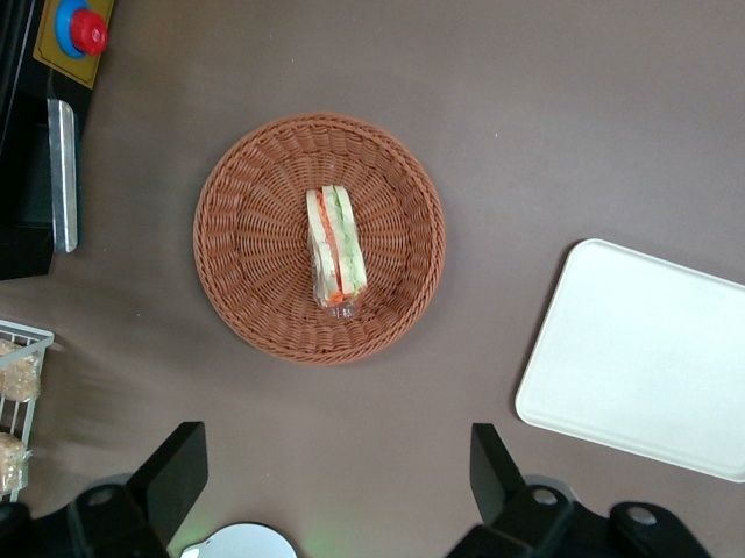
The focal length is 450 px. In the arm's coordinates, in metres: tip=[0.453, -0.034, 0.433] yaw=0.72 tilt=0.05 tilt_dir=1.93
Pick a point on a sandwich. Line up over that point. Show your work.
Sandwich: pixel (332, 231)
Going straight down, the gripper lands at: (357, 298)
Gap right in the picture ≈ -0.027 m
Gap up in the picture ≈ 0.070 m
Picture right, in the arm's axes = (cos(yaw), sin(yaw)) = (cos(0.72), sin(0.72)) = (0.752, 0.659)
Picture up, in the arm's axes = (-sin(yaw), cos(yaw)) = (-0.659, 0.752)
Move = gap right × picture right + gap up × picture up = -0.027 × (0.752, 0.659) + 0.070 × (-0.659, 0.752) = (-0.066, 0.035) m
New position = tip + move = (0.453, -0.034) + (-0.066, 0.035) = (0.387, 0.001) m
Length of the move = √((-0.066)² + 0.035²) = 0.075 m
Lined up before moving (within 0.02 m)? 0.075 ≥ 0.02, so no
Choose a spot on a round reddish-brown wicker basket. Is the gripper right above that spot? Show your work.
Round reddish-brown wicker basket: pixel (252, 255)
Going straight down, the gripper lands at: (357, 298)
Gap right in the picture ≈ -0.134 m
Gap up in the picture ≈ 0.043 m
Picture right, in the arm's axes = (cos(yaw), sin(yaw)) = (cos(0.72), sin(0.72)) = (0.752, 0.659)
Picture up, in the arm's axes = (-sin(yaw), cos(yaw)) = (-0.659, 0.752)
Move = gap right × picture right + gap up × picture up = -0.134 × (0.752, 0.659) + 0.043 × (-0.659, 0.752) = (-0.129, -0.056) m
New position = tip + move = (0.453, -0.034) + (-0.129, -0.056) = (0.324, -0.090) m
Length of the move = √((-0.129)² + (-0.056)²) = 0.141 m
Lined up (within 0.02 m)? 0.141 ≥ 0.02, so no
